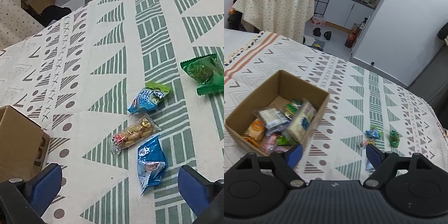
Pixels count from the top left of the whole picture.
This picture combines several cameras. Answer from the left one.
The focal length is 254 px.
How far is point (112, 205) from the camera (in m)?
0.286
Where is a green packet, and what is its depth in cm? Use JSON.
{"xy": [208, 74], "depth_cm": 28.6}
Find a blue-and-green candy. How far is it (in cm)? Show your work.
Pixel: (149, 97)
Edges: (139, 91), (158, 106)
Span in the image = √((158 − 139)² + (106 − 91)²) = 24 px
Real span ≈ 3.3 cm
Distance = focal length × real span / span in the image = 254 × 3.3 / 24 = 34.9 cm
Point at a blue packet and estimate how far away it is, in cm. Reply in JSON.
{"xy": [151, 163], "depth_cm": 26.3}
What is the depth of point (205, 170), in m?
0.251
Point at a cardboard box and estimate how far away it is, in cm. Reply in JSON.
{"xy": [10, 135], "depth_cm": 34.2}
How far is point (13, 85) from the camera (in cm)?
63.8
